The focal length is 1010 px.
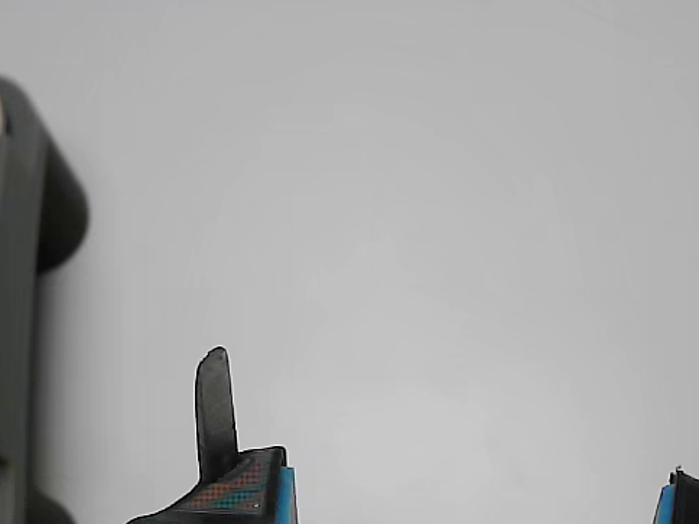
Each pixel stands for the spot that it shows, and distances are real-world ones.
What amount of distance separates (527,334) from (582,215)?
0.165ft

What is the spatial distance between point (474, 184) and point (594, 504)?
12.4 cm

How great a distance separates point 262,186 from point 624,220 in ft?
0.43

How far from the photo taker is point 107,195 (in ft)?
1.22

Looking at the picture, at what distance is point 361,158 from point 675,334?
0.430 feet

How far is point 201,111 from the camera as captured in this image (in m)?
0.39

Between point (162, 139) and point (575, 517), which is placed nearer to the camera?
point (575, 517)

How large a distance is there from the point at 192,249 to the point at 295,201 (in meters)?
0.04

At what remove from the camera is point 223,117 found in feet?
1.26

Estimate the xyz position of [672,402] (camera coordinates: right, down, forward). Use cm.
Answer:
(10.6, 4.6, 31.2)

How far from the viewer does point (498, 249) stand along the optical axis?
0.34m

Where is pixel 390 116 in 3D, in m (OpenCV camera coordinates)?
(0.015, -0.055, 0.375)

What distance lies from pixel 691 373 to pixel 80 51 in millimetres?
281

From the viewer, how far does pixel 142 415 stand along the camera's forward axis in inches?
13.02

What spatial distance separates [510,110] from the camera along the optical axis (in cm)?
37.1

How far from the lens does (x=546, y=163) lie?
0.36 meters

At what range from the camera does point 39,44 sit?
1.359ft

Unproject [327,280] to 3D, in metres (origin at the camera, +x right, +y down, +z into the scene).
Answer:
(-0.008, 0.006, 0.347)

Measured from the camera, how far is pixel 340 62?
0.39m
